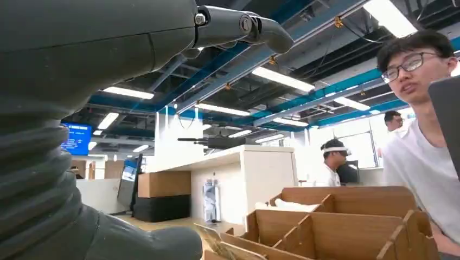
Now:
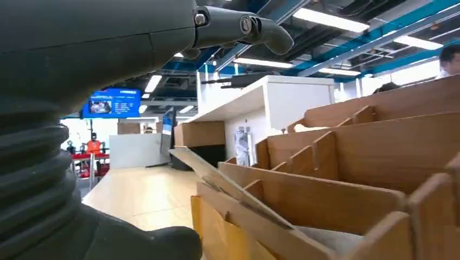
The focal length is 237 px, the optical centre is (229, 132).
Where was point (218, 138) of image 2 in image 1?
[183, 188]
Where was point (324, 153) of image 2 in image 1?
[305, 232]
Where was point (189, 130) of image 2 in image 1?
[156, 180]
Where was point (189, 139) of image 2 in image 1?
[156, 189]
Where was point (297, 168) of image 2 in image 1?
[289, 245]
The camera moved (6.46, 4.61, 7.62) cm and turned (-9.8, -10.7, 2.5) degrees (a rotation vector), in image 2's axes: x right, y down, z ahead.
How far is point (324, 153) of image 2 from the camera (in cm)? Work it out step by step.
Match in image 1: (305, 232)
Lens distortion: small
With the camera's turn undone = (305, 232) rotated by (9.8, 10.7, -2.5) degrees = (355, 189)
Shift in y = 189 - 153 = 36 px
Pixels from centre = 189 - 132 = 57 px
Depth = (focal length * move down - pixels from centre * move ahead) / shift = (237 * 4.61 - 57 * 7.62) / 36 = (1092.57 - 434.34) / 36 = 658.23 / 36 = 18.3 cm
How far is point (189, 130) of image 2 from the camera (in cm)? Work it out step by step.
Match in image 1: (156, 180)
Lens distortion: small
With the camera's turn undone = (156, 180) rotated by (9.8, 10.7, -2.5) degrees = (205, 140)
Shift in x = 205 - 189 = 16 px
Pixels from centre = 205 - 229 = -24 px
Depth = (focal length * move right - pixels from centre * move ahead) / shift = (237 * 6.46 - (-24) * 7.62) / 16 = (1531.02 - (-182.88)) / 16 = 1713.9 / 16 = 107.1 cm
